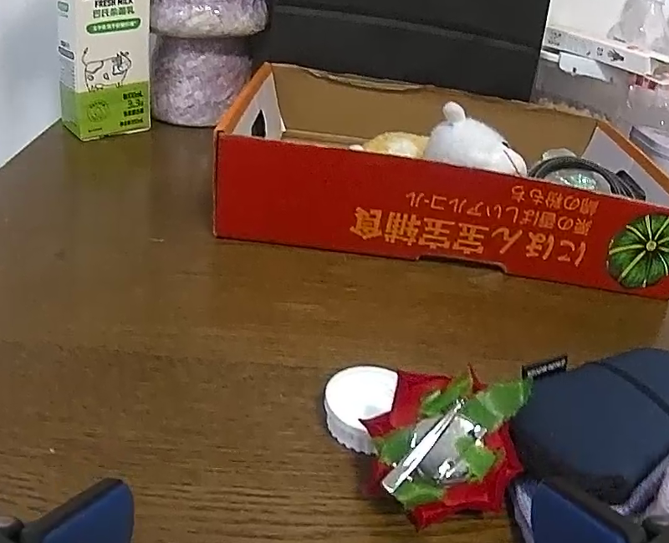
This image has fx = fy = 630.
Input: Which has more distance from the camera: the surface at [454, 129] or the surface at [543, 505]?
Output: the surface at [454, 129]
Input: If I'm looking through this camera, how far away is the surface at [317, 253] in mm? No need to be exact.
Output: ~394 mm
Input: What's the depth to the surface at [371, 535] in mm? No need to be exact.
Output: ~214 mm
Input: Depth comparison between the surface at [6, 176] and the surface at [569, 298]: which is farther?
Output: the surface at [6, 176]
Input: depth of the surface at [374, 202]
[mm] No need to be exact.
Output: ~377 mm
